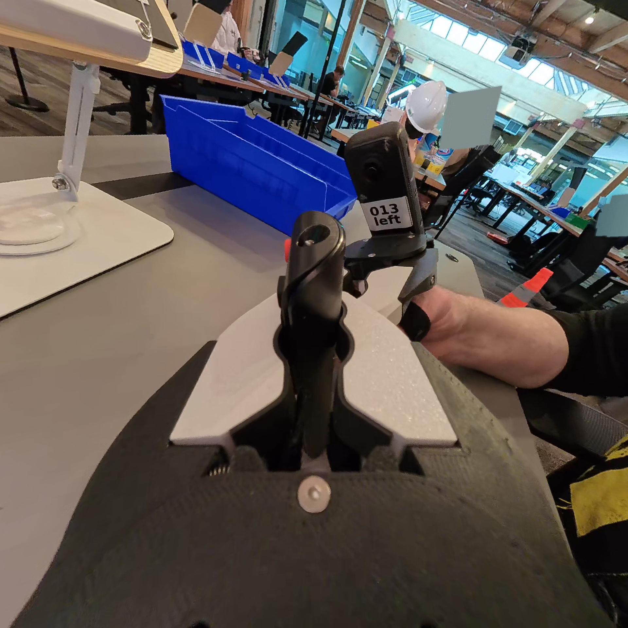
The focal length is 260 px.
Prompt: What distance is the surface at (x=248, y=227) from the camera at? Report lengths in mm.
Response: Somewhere near 408 mm.

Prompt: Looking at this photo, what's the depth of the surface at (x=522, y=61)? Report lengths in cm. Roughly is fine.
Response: 490 cm, roughly.

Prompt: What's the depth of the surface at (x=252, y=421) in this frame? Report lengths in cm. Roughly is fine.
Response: Roughly 7 cm.

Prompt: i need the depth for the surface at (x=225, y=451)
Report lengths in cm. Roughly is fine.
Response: Roughly 6 cm.

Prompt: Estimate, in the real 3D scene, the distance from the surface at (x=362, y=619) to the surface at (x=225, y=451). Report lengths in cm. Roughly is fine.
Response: It comes to 4 cm.

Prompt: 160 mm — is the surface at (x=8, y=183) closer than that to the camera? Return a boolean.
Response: false

